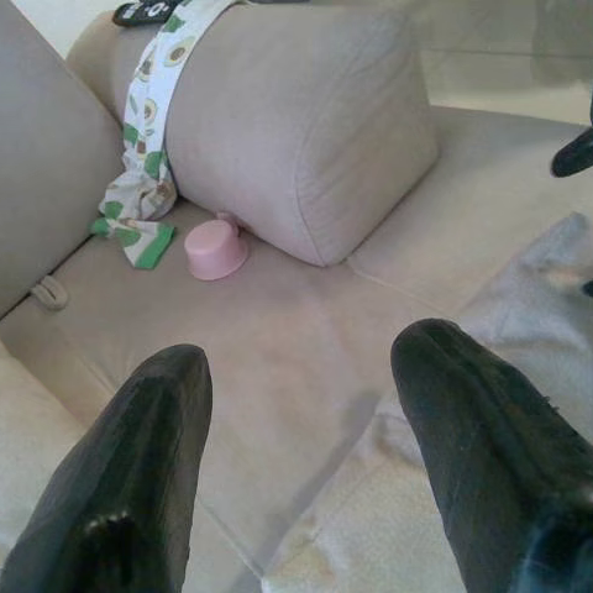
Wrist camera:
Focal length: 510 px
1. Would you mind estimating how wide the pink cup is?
Approximately 69 millimetres
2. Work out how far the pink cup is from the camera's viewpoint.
Approximately 603 millimetres
